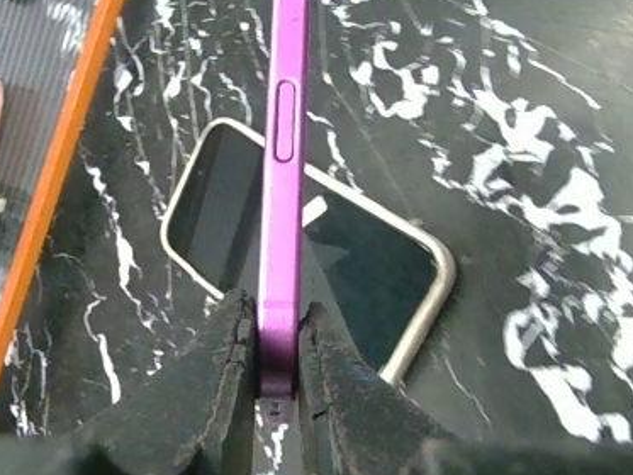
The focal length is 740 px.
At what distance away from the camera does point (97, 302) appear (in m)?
0.42

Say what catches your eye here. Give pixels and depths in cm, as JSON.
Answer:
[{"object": "gold-rimmed dark phone", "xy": [379, 273], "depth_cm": 29.7}, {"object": "slim purple metal-edged phone", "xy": [291, 68], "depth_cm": 13.7}]

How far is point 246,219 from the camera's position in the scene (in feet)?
1.14

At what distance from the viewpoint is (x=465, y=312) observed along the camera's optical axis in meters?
0.29

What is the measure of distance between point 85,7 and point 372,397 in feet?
1.32

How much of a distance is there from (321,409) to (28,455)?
0.196 ft

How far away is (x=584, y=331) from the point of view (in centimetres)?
25.9

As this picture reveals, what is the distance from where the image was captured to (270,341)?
0.423ft

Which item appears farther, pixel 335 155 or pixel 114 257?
pixel 114 257

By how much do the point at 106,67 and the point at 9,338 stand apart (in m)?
0.17

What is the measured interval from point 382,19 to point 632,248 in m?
0.14

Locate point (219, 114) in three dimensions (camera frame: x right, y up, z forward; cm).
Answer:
(-5.0, 6.4, 37.7)

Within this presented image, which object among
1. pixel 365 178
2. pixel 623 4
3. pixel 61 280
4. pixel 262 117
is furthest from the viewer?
pixel 61 280

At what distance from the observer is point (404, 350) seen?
0.29 metres

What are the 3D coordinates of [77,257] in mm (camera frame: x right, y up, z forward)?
(-144, -12, 436)

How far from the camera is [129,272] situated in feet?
1.33

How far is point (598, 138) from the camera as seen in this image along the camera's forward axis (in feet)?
0.87

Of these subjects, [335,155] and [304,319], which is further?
[335,155]
